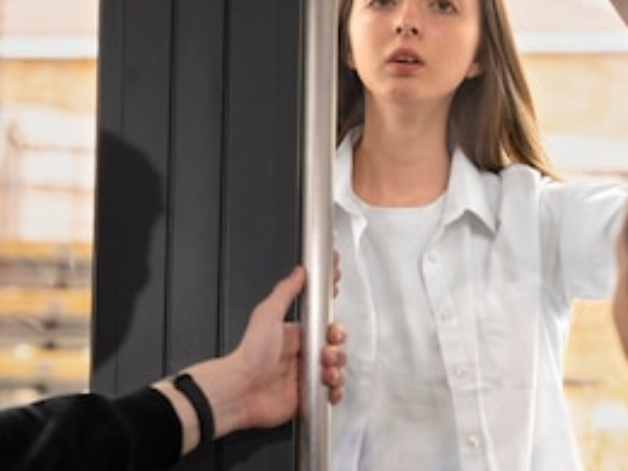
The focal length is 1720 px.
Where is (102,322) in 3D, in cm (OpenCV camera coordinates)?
(-24, 10, 195)

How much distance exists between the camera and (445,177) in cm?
199

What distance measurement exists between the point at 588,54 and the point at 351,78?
27 centimetres

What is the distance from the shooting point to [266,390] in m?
1.91

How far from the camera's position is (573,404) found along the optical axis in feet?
6.36

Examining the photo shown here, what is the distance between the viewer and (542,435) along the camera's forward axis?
194 cm

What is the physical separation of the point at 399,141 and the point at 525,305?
238mm

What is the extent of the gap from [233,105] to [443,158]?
9.8 inches

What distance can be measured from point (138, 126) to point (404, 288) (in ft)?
1.16

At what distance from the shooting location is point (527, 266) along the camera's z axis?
1.97 m

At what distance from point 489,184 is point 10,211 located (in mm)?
549

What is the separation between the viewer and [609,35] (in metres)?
1.97

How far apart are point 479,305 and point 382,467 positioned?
8.4 inches

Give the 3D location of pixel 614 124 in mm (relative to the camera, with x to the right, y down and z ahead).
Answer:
(341, -126, 1952)

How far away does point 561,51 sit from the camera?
196 centimetres

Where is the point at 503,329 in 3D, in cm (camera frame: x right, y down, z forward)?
(22, 11, 195)

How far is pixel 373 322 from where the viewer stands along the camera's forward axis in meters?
1.95

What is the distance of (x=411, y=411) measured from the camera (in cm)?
194
